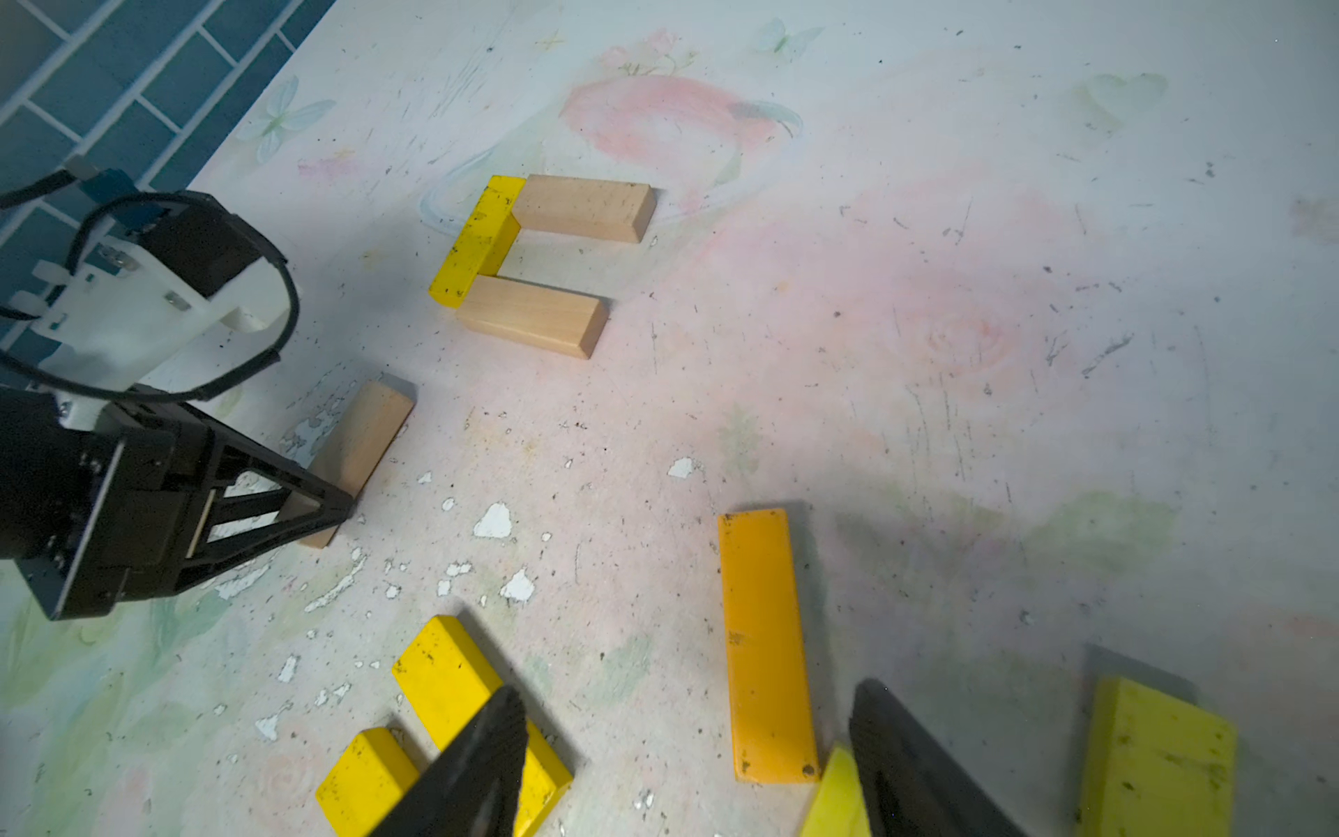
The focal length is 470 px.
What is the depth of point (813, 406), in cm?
22.4
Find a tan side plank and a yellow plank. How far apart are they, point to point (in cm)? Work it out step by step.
Tan side plank: at (607, 210), depth: about 28.4 cm
Yellow plank: at (490, 231), depth: about 30.3 cm
Offset in the image plane: about 7.8 cm
Depth offset = 30.3 - 28.4 = 1.9 cm
Straight-line distance = sqrt(offset in the image plane^2 + depth offset^2) = sqrt(7.8^2 + 1.9^2) = 8.0 cm
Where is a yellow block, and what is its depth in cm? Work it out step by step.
Location: (764, 640)
Edge pixels: (727, 652), (803, 644)
Apparent size = sqrt((803 - 727)^2 + (652 - 644)^2) = 76 px
Real size: about 2.9 cm
Depth = focal length * real size / apparent size = 470 * 2.9 / 76 = 17.9 cm
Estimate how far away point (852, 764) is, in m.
0.161
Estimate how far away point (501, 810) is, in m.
0.083
